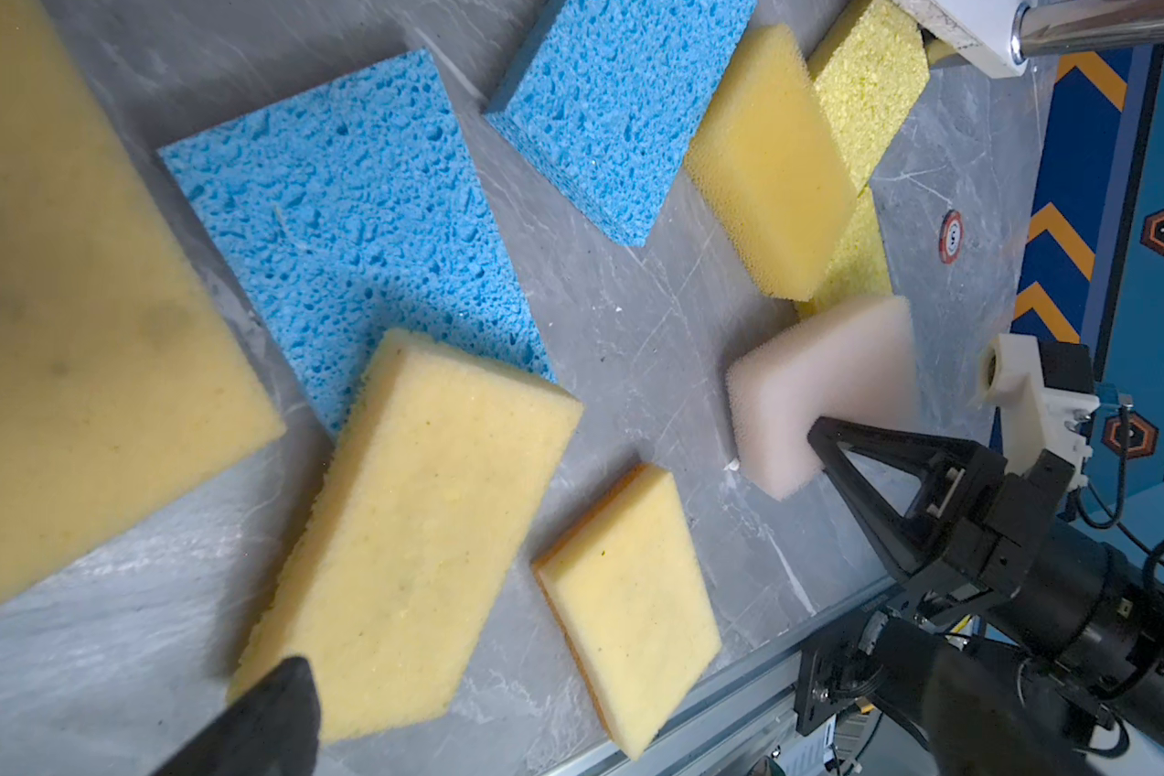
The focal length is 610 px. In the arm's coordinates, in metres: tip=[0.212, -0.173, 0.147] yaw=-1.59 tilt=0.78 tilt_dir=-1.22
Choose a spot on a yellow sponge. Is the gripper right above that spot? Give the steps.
Yellow sponge: pixel (459, 428)
Going straight down, the gripper lands at: (363, 483)
Offset right in the picture ~ 0.028 m
Offset up in the picture ~ 0.009 m
Picture right, in the arm's axes = (cos(yaw), sin(yaw)) = (cos(-1.59), sin(-1.59)) = (-0.019, -1.000)
Picture up, in the arm's axes = (-sin(yaw), cos(yaw)) = (1.000, -0.019)
Move = offset right * picture right + offset up * picture up = 0.028 * (-0.019, -1.000) + 0.009 * (1.000, -0.019) = (0.008, -0.028) m
Goal = tip + move = (0.212, -0.173) + (0.008, -0.028) = (0.220, -0.201) m
Distance to move = sqrt(0.008**2 + (-0.028)**2) = 0.029 m
Lined up (within 0.02 m)? 0.029 >= 0.02, so no
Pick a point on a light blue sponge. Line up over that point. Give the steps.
Light blue sponge: pixel (618, 66)
Going straight down, the gripper lands at: (363, 483)
Offset right in the picture ~ 0.109 m
Offset up in the picture ~ 0.115 m
Picture right, in the arm's axes = (cos(yaw), sin(yaw)) = (cos(-1.59), sin(-1.59)) = (-0.019, -1.000)
Picture up, in the arm's axes = (-sin(yaw), cos(yaw)) = (1.000, -0.019)
Move = offset right * picture right + offset up * picture up = 0.109 * (-0.019, -1.000) + 0.115 * (1.000, -0.019) = (0.113, -0.111) m
Goal = tip + move = (0.212, -0.173) + (0.113, -0.111) = (0.325, -0.284) m
Distance to move = sqrt(0.113**2 + (-0.111)**2) = 0.158 m
Already lined up (within 0.02 m)? 0.158 >= 0.02, so no
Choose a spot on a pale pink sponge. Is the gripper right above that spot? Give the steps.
Pale pink sponge: pixel (838, 367)
Going straight down, the gripper lands at: (363, 483)
Offset right in the picture ~ 0.253 m
Offset up in the picture ~ -0.013 m, ignoring height (the point only appears above the landing spot because of the viewpoint)
Picture right, in the arm's axes = (cos(yaw), sin(yaw)) = (cos(-1.59), sin(-1.59)) = (-0.019, -1.000)
Picture up, in the arm's axes = (-sin(yaw), cos(yaw)) = (1.000, -0.019)
Move = offset right * picture right + offset up * picture up = 0.253 * (-0.019, -1.000) + (-0.013) * (1.000, -0.019) = (-0.018, -0.253) m
Goal = tip + move = (0.212, -0.173) + (-0.018, -0.253) = (0.194, -0.426) m
Distance to move = sqrt((-0.018)**2 + (-0.253)**2) = 0.254 m
Lined up (within 0.02 m)? 0.254 >= 0.02, so no
